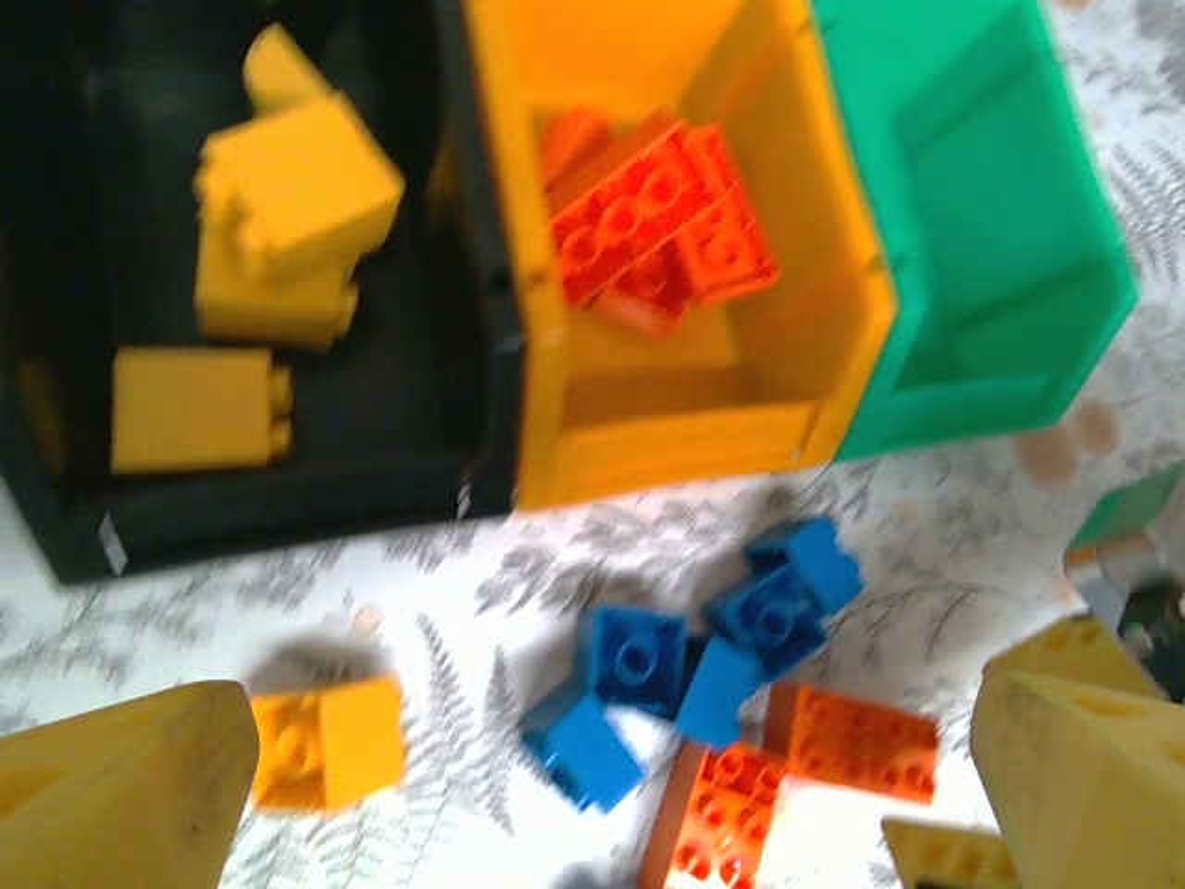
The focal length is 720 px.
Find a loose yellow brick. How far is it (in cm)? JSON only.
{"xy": [330, 739], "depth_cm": 19.2}
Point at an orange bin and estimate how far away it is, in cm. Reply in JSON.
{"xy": [686, 447], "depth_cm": 23.6}
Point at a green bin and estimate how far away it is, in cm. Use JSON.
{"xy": [963, 243], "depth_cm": 32.8}
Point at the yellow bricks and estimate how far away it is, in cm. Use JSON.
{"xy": [299, 186], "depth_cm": 18.5}
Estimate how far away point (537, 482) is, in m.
0.215
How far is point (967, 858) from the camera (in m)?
0.186
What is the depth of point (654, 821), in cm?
24.7
